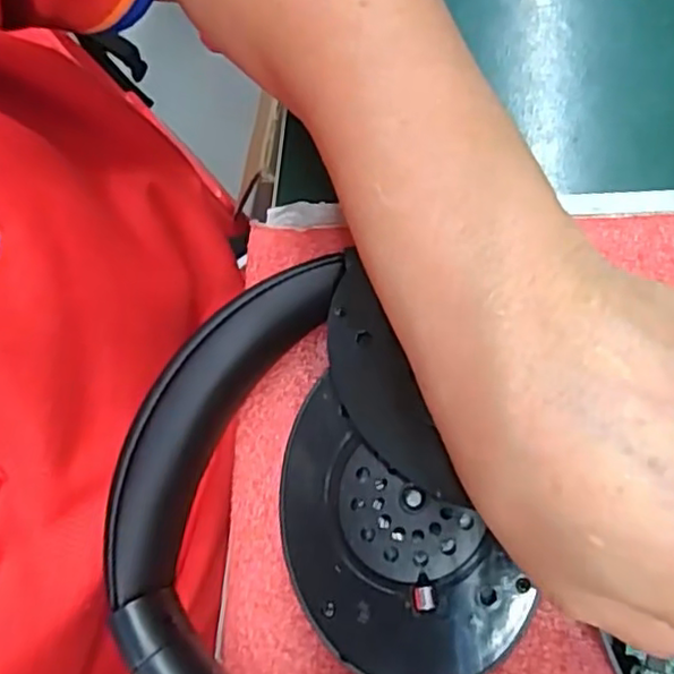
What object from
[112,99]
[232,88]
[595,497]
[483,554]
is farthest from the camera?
[232,88]

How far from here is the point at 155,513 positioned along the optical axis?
8.52 inches

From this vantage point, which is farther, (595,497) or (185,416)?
(185,416)

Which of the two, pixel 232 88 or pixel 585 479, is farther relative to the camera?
pixel 232 88

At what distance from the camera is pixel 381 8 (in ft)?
0.58

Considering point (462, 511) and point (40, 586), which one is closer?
point (462, 511)

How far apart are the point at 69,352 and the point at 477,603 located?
135mm

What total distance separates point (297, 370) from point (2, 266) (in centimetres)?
9.1

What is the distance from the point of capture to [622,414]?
13.4 centimetres

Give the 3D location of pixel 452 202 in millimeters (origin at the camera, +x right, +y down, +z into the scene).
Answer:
(26, -30, 154)

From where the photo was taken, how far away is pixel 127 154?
0.959 ft

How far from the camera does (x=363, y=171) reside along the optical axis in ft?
0.54

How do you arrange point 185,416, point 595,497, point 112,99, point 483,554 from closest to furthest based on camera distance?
point 595,497
point 483,554
point 185,416
point 112,99

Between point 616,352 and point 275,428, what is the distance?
127 millimetres

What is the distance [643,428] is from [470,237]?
0.05 metres

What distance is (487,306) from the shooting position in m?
0.15

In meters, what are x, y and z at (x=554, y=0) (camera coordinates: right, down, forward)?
(0.090, -0.138, 0.268)

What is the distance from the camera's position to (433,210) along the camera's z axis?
154 mm

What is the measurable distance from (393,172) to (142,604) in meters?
0.14

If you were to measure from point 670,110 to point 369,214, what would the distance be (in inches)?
6.25

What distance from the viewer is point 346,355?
20.9 centimetres

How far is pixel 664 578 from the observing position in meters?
0.13

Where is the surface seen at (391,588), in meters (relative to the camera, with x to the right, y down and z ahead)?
(0.016, 0.064, 0.194)
